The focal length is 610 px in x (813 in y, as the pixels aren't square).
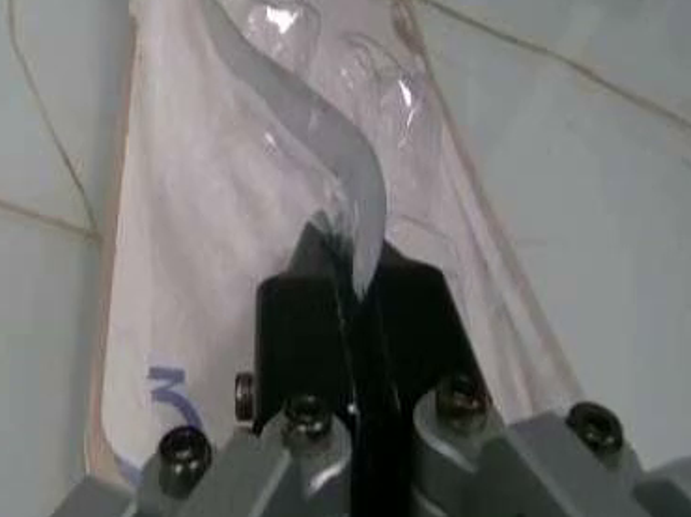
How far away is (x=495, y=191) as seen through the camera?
0.18m

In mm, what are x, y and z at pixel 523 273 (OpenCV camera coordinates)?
(47, 3, 166)

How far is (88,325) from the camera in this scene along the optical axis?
108mm

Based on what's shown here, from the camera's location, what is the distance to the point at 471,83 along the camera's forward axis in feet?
0.70

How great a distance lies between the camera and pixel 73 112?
131 mm

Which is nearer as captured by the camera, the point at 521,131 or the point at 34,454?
the point at 34,454

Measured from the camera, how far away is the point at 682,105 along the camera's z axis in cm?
28.1

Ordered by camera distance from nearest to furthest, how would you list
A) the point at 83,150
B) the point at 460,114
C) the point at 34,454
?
1. the point at 34,454
2. the point at 83,150
3. the point at 460,114

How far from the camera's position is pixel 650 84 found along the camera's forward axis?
28.0 centimetres

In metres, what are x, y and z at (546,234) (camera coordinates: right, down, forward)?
(0.058, -0.005, 0.182)

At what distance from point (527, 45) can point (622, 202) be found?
67 millimetres

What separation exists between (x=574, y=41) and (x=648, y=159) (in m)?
0.06

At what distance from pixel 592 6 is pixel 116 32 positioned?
0.795 ft

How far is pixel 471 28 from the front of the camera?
238mm

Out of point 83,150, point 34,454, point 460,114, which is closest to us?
point 34,454

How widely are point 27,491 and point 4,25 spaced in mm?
92

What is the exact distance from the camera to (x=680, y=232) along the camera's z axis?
216 millimetres

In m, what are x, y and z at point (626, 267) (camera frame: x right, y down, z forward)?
(0.083, 0.002, 0.190)

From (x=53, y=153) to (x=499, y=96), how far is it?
15.2cm

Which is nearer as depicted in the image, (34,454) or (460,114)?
(34,454)

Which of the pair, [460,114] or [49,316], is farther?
[460,114]

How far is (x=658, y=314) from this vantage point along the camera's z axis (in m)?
0.18

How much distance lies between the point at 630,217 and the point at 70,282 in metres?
0.18
